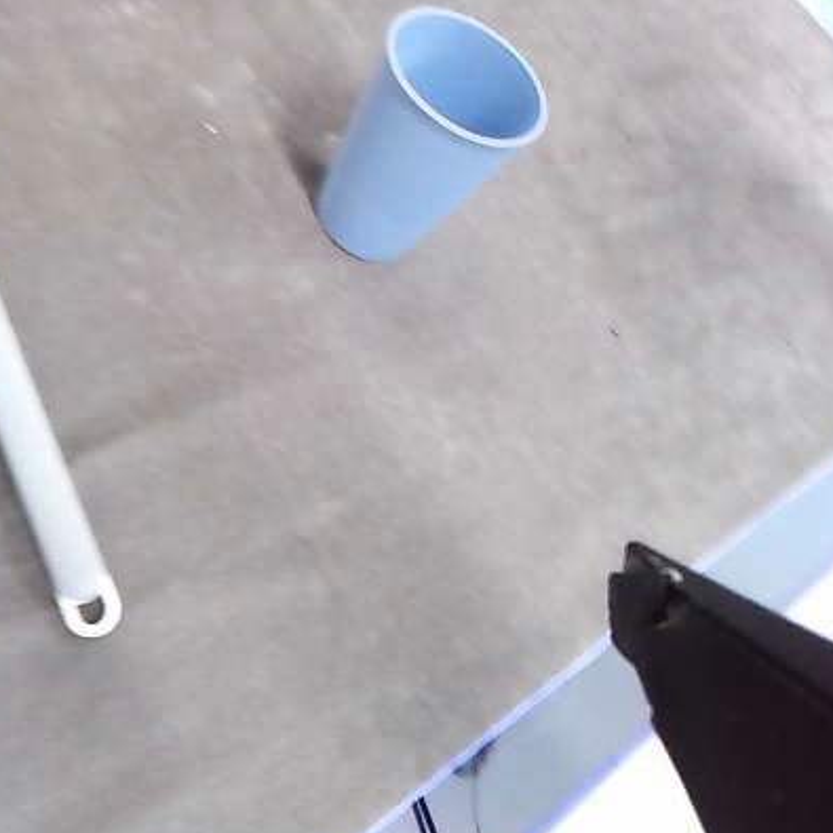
From the wrist camera's view, which side of the cup faces toward the gripper: right or left?
left
Are both of these false from the camera's view: 'the cup is right of the gripper' and 'the gripper is left of the cup'?
no
